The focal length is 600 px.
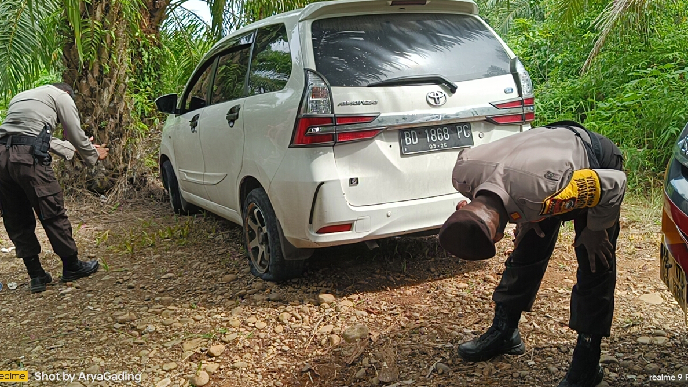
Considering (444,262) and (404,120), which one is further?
(444,262)

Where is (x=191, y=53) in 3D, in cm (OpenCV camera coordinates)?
(-232, -213, 921)

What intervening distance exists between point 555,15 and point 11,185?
7.23m

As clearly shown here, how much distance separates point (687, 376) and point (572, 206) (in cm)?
123

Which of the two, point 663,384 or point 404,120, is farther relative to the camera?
point 404,120

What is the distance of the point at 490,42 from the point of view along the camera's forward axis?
4057mm

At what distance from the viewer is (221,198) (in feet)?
15.9

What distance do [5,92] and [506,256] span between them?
20.7 feet

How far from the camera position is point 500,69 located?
3.94 metres

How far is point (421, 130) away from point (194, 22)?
285 inches

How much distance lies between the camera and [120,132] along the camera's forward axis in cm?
740

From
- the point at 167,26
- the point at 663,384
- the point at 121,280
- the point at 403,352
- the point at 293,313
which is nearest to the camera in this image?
the point at 663,384

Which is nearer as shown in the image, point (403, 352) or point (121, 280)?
point (403, 352)

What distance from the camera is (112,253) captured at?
5.46 meters

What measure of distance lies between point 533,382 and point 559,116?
547 cm

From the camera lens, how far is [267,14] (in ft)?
23.8

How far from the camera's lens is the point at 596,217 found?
2.26m

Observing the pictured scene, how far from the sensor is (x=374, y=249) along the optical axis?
467 centimetres

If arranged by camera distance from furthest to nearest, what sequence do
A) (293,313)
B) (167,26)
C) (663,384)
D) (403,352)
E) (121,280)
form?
(167,26) → (121,280) → (293,313) → (403,352) → (663,384)

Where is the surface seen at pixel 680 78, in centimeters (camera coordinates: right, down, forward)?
(382, -130, 682)

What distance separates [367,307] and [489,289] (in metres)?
0.80

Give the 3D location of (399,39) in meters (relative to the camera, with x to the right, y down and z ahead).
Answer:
(0.35, -0.98, 3.84)

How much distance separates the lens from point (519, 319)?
298cm
